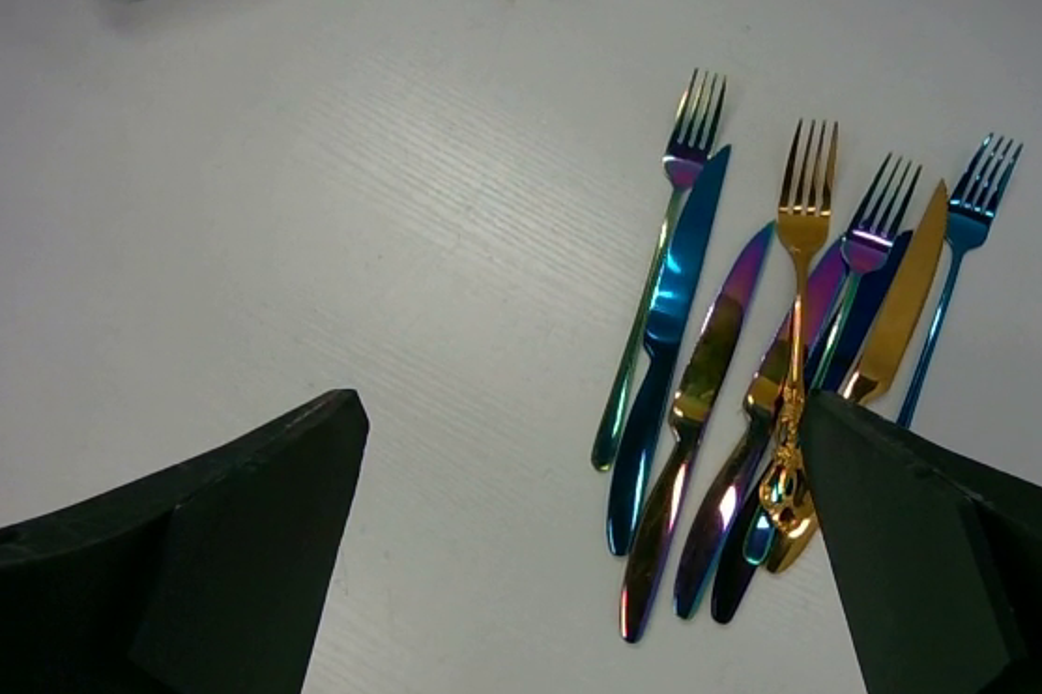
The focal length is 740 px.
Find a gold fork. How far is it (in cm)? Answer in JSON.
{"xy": [805, 199], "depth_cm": 37.9}
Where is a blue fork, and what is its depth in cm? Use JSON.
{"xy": [977, 195], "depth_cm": 37.5}
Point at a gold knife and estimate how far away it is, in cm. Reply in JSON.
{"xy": [876, 367], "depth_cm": 35.5}
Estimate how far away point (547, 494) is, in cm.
35.4
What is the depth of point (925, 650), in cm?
9.4
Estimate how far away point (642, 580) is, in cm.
34.1
